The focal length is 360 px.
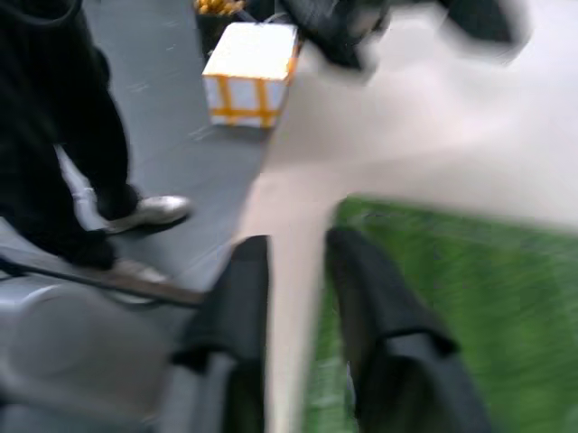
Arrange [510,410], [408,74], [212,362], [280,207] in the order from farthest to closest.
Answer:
[408,74] > [280,207] > [510,410] > [212,362]

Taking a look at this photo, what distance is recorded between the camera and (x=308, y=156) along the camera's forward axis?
222 millimetres

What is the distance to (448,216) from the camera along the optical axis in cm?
19.3

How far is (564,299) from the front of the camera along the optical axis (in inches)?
6.41

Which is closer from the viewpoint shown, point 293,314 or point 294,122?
point 293,314

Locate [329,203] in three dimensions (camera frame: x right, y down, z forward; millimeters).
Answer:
(25, -7, 200)

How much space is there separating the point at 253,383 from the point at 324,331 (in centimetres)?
9.7

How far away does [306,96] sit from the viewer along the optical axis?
26.0cm

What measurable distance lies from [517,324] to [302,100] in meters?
0.188

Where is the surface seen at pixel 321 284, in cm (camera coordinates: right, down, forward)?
(1.8, 3.3, 17.0)

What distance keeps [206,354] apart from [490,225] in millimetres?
179

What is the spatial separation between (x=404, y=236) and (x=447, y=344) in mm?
131

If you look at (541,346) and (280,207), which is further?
(280,207)

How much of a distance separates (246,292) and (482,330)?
13.3 centimetres

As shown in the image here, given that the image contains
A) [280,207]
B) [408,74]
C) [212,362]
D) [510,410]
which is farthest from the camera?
[408,74]

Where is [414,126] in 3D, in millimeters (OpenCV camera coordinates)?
(88, -61, 240)

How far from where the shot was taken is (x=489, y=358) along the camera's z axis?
0.148 metres

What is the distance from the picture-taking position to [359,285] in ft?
0.230

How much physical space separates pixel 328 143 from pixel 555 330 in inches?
6.01

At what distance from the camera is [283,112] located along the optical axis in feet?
0.808

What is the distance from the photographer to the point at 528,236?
0.184 metres

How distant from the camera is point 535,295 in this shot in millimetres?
164

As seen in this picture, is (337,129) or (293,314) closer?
(293,314)
